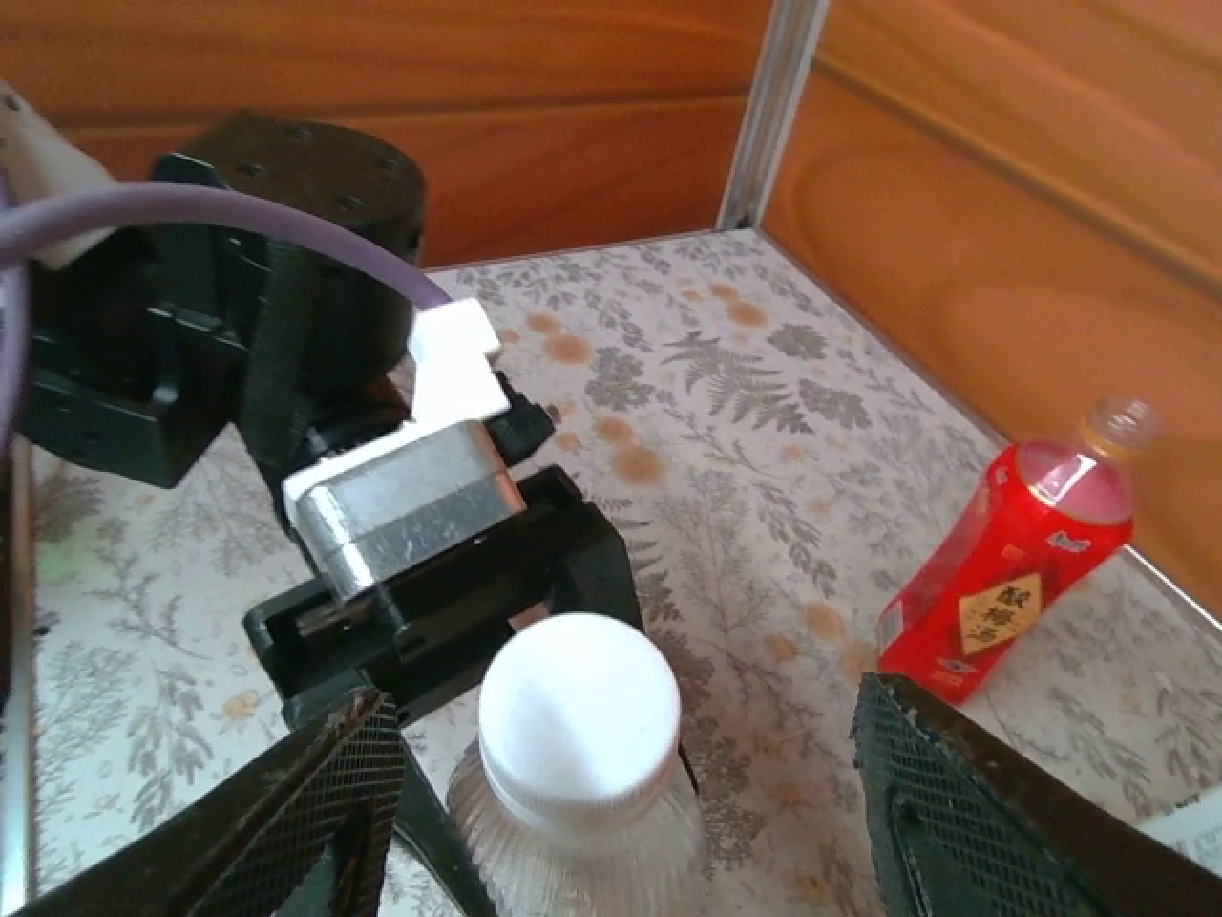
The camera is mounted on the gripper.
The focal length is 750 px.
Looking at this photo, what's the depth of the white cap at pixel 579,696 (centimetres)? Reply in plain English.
The depth of the white cap at pixel 579,696 is 14.0cm.
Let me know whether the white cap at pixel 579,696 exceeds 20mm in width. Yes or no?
yes
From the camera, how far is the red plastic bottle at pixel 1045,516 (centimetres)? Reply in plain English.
The red plastic bottle at pixel 1045,516 has a depth from the camera of 34.2cm.
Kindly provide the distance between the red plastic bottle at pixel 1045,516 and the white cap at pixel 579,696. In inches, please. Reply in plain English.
The 3D distance between the red plastic bottle at pixel 1045,516 and the white cap at pixel 579,696 comes to 11.4in.
